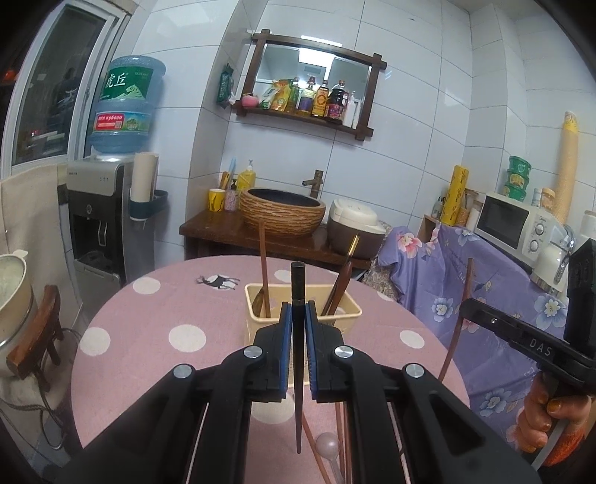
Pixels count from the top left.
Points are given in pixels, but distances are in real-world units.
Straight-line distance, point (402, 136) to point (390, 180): 0.29 m.
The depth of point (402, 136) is 1.13 m.
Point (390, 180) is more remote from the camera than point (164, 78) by 0.60 m.
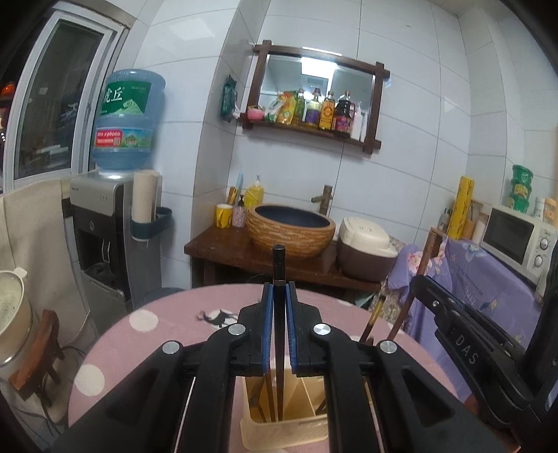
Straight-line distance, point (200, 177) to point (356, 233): 0.64 m.
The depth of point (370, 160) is 1.05 m.
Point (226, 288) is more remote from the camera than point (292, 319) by 0.49 m.
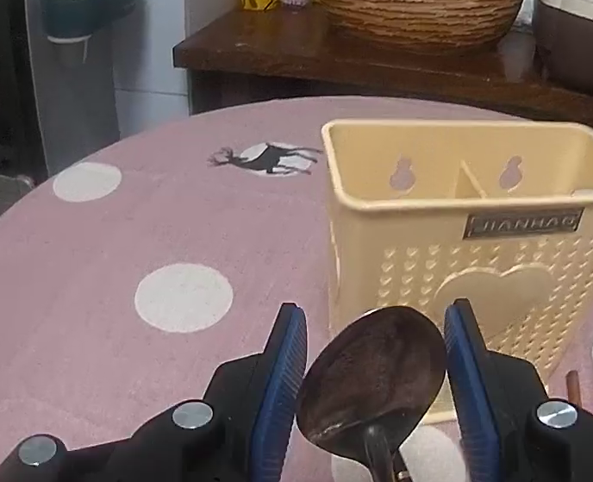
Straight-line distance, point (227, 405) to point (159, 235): 0.35 m.
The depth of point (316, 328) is 0.34 m.
